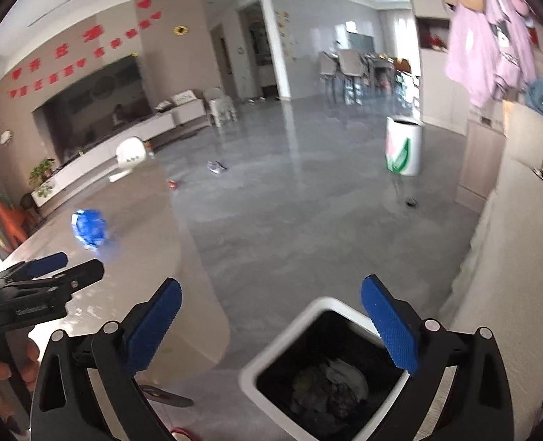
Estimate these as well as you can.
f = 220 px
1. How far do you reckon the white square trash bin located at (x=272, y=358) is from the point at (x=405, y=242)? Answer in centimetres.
Roughly 68.2 centimetres in a straight line.
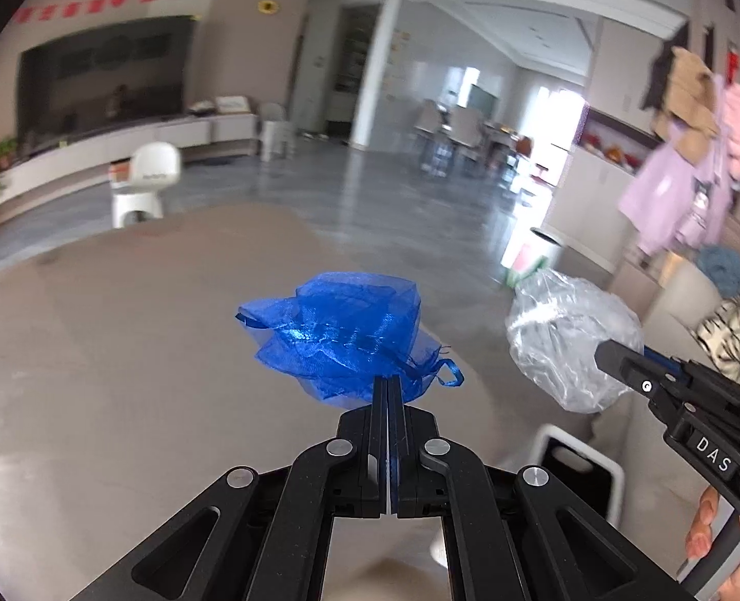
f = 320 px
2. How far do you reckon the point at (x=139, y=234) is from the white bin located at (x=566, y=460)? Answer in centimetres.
Roughly 87.2 centimetres in a straight line.
